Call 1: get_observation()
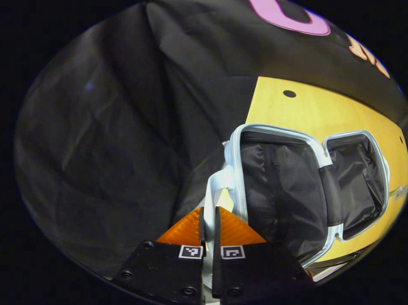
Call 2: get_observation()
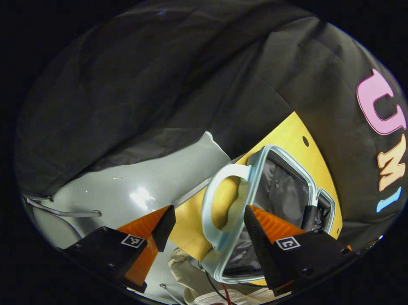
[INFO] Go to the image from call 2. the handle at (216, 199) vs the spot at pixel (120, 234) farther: The handle at (216, 199).
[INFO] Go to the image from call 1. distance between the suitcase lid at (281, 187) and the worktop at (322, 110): 0.32 m.
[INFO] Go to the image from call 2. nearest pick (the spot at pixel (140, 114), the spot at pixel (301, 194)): The spot at pixel (301, 194).
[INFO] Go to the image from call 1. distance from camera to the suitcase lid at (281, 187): 0.18 m.
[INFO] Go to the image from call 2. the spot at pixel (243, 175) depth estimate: 0.21 m.
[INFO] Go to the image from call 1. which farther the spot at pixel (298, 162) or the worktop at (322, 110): The worktop at (322, 110).
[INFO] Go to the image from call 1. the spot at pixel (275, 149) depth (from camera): 0.21 m.
